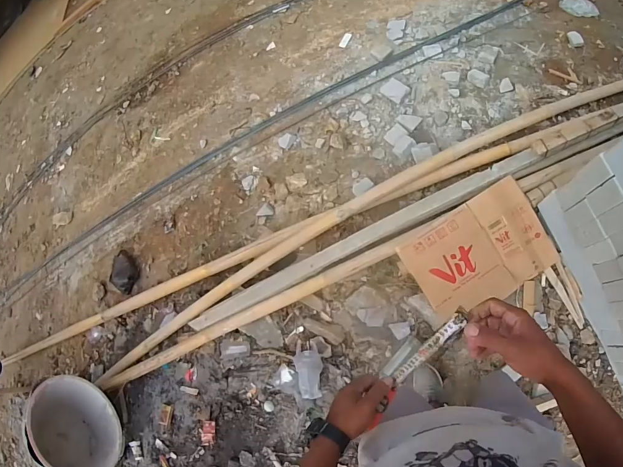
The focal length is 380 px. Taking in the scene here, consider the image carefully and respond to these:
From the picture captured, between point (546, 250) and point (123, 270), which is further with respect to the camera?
point (123, 270)

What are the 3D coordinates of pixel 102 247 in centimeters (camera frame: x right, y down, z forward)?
(-130.4, 4.8, 208.9)

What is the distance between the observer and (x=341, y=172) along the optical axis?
69.97 inches

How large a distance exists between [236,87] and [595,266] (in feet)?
6.58

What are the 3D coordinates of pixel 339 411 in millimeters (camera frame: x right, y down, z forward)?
(34, 268, 532)

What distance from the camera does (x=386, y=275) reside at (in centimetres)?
154.6

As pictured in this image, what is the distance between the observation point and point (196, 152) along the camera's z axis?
6.689 ft

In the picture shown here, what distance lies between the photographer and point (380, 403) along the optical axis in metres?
0.54

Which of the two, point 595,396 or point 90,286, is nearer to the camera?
point 595,396

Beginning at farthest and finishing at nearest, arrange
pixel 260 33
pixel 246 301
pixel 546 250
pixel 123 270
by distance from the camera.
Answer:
pixel 260 33 → pixel 123 270 → pixel 246 301 → pixel 546 250

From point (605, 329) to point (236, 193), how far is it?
1.81 meters

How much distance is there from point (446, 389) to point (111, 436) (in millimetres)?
1445

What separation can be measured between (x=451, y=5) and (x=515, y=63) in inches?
21.40

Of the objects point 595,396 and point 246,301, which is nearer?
point 595,396

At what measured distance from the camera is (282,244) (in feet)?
5.42

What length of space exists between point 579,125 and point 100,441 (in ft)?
8.46

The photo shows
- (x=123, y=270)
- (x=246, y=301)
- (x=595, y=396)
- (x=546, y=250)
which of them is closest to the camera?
(x=595, y=396)

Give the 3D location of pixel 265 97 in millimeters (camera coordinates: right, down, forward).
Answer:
(-278, -749, 2015)

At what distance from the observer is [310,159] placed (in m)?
1.85

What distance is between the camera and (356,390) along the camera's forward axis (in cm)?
56.6

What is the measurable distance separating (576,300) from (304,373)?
115.2cm

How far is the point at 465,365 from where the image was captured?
1.28 meters

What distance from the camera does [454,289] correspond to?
141.6 centimetres
